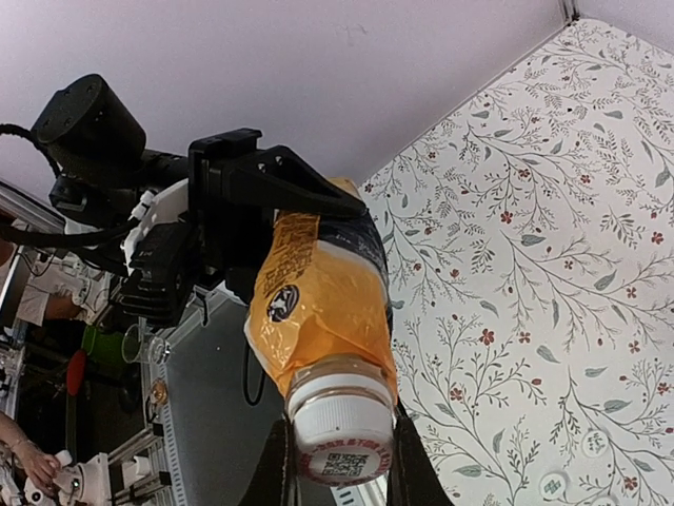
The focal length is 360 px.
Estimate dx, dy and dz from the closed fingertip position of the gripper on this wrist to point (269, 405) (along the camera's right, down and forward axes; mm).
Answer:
(-112, 191, 434)

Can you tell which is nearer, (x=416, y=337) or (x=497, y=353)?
(x=497, y=353)

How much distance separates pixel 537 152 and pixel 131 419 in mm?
2822

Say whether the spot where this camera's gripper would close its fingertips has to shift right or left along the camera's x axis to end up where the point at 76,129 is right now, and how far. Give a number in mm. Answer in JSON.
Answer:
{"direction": "left", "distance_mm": 153}

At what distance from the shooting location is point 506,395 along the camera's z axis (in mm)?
350

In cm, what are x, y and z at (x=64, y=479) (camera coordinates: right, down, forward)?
(-67.3, 55.9, 57.5)

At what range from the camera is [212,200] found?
0.20 metres

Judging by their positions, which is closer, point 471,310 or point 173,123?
point 471,310

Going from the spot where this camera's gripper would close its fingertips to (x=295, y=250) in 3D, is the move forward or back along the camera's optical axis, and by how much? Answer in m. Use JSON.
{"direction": "forward", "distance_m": 0.047}

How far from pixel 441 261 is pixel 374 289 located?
376 mm

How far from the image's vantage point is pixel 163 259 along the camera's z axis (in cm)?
14.2

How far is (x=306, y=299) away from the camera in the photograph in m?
0.11

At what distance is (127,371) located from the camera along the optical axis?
2390mm

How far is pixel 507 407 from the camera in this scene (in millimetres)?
343

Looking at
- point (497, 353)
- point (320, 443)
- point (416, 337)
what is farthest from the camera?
point (416, 337)

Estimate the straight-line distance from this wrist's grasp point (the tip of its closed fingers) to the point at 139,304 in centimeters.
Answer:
10.3

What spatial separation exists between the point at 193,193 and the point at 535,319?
375mm

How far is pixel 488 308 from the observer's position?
1.344ft

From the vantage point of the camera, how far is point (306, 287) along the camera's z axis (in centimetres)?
11.1

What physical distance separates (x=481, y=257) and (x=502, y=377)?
15.8cm

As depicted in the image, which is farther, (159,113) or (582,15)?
(582,15)

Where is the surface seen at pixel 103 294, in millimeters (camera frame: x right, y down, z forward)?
(-814, 150, 1055)

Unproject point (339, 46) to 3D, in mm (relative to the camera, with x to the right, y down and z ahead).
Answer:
(2, -317, 495)

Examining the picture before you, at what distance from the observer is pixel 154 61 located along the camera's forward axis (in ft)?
1.35

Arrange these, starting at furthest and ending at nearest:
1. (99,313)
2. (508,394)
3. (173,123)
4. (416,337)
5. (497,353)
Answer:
1. (99,313)
2. (173,123)
3. (416,337)
4. (497,353)
5. (508,394)

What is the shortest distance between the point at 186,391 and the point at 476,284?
1.923ft

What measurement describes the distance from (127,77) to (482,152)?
1.780ft
